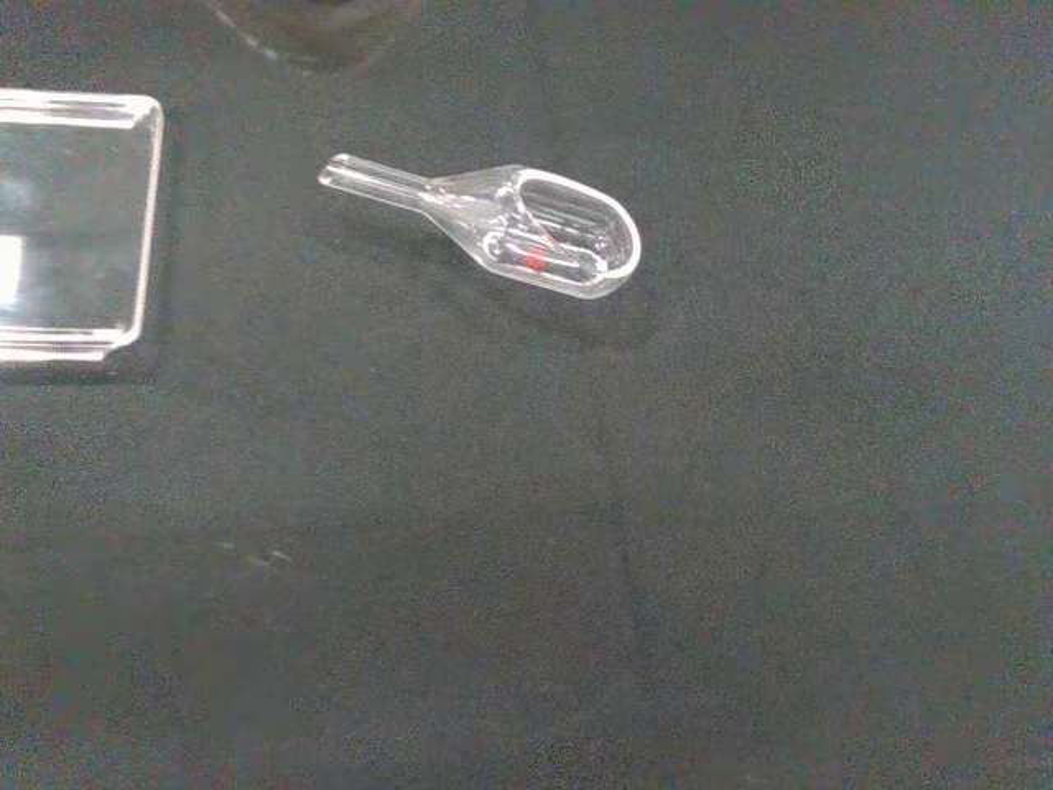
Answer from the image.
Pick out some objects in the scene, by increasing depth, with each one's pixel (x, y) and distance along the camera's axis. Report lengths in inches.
clear plastic tray: [79, 171], 12.9 in
clear glass scoop: [537, 227], 13.3 in

